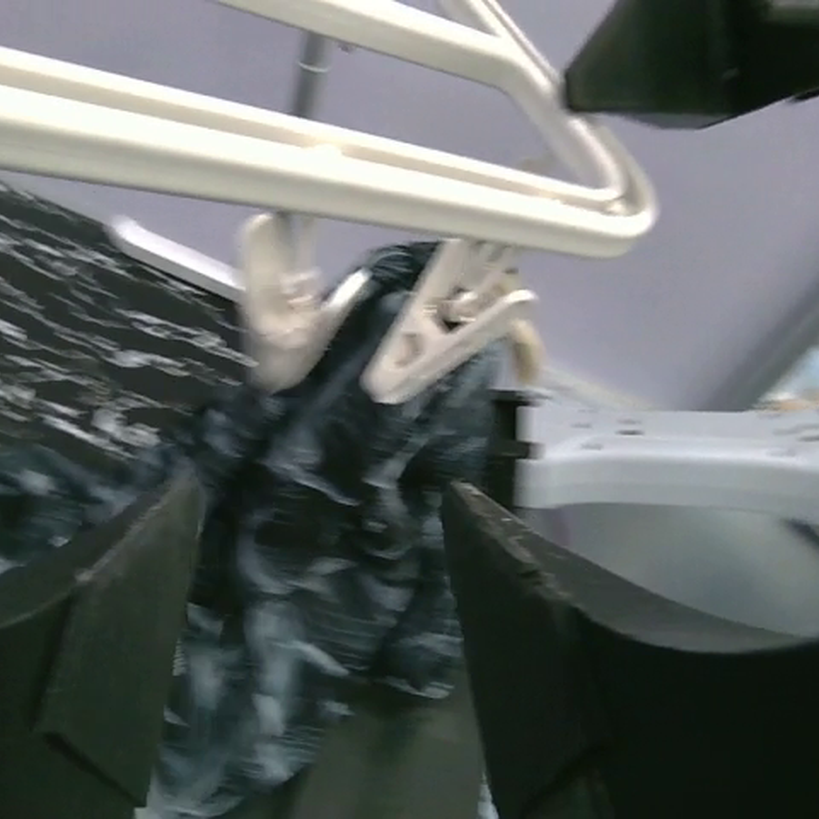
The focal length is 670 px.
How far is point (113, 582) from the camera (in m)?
0.09
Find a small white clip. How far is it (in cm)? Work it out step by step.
Pixel: (466, 302)
Opposite edges: (410, 300), (480, 349)
Apparent size = √((480 - 410)² + (349 - 300)²) = 85 px
Actual size ≈ 3.4 cm
Depth = focal length × actual size / apparent size = 670 × 3.4 / 85 = 26.8 cm
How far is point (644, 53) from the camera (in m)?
0.22
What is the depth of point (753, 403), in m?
0.69
